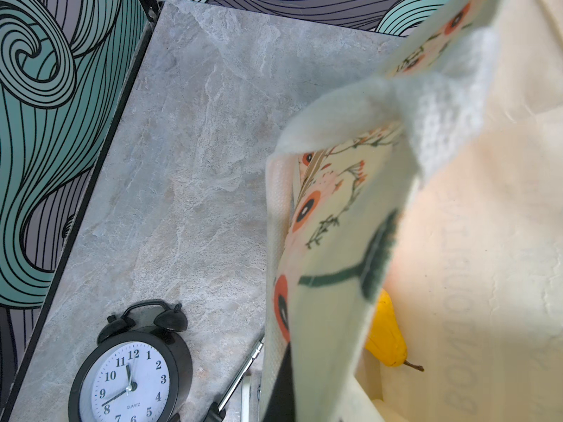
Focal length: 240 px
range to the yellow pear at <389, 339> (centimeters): 23
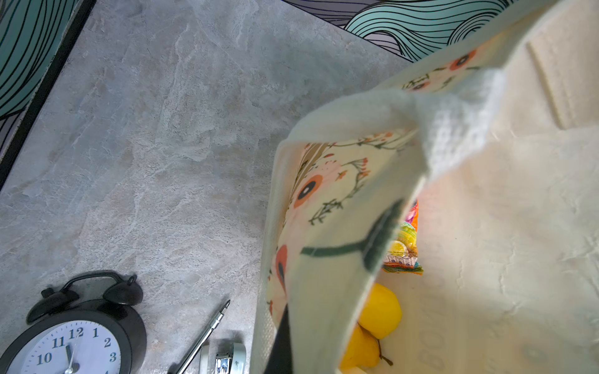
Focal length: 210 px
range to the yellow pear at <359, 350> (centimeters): 25
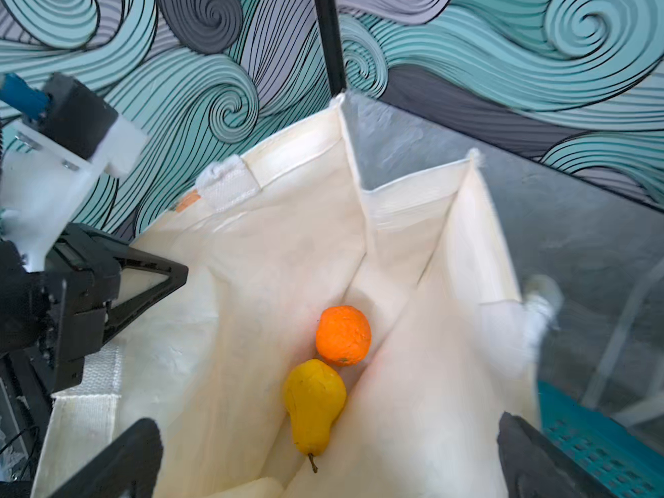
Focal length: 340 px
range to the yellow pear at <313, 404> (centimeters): 35
